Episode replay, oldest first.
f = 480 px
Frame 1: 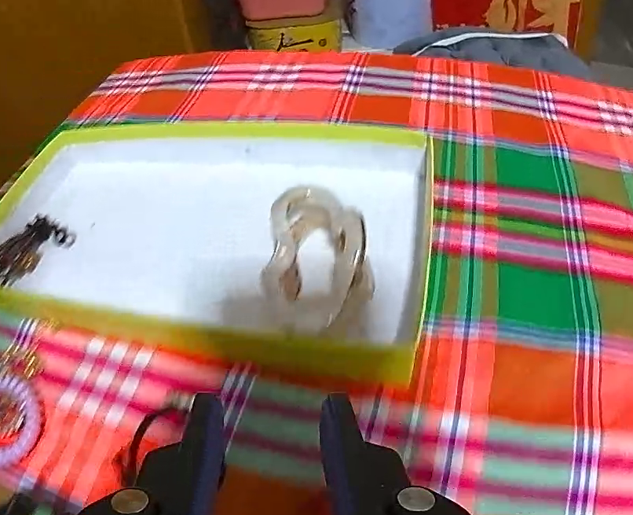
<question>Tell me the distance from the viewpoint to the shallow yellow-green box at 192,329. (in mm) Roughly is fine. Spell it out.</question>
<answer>two hundred twelve millimetres</answer>
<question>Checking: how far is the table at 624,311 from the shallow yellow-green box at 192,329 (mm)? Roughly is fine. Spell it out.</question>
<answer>two hundred twenty-six millimetres</answer>
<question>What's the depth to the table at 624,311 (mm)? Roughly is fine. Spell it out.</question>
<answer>two hundred twenty-five millimetres</answer>
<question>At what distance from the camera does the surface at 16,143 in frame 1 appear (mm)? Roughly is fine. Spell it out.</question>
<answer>eight hundred eighty-two millimetres</answer>
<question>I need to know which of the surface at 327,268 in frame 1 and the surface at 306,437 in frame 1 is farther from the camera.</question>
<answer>the surface at 327,268 in frame 1</answer>
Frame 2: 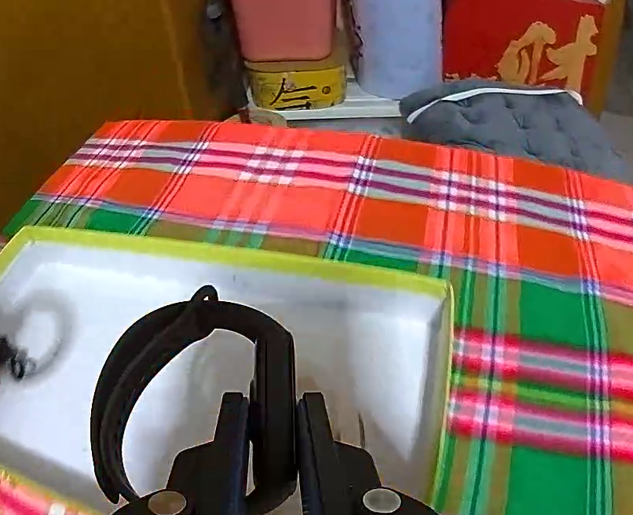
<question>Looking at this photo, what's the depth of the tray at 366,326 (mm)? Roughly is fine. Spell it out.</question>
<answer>two hundred fifty-nine millimetres</answer>
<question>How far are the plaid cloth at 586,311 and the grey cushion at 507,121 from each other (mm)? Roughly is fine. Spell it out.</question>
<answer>six hundred twenty-one millimetres</answer>
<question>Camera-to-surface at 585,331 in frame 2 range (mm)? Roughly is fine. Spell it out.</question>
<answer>two hundred fifty-one millimetres</answer>
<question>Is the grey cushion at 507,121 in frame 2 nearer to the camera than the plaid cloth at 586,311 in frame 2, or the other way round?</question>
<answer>the plaid cloth</answer>
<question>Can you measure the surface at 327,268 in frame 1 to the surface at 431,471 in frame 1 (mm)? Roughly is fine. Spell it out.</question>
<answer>one hundred sixteen millimetres</answer>
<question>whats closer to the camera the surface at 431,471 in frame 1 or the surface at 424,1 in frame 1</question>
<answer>the surface at 431,471 in frame 1</answer>
